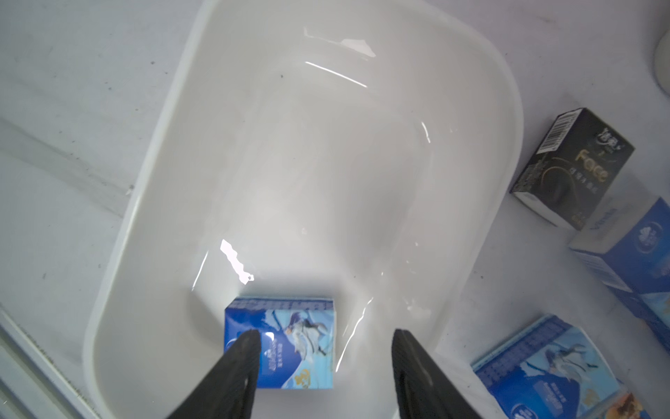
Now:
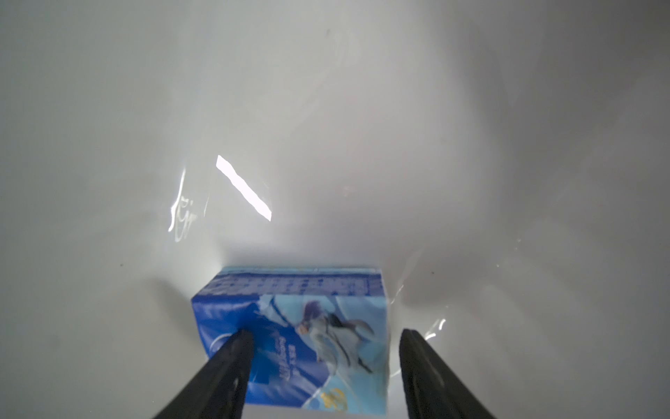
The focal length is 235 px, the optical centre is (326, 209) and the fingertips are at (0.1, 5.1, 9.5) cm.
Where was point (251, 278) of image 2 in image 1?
[258, 300]
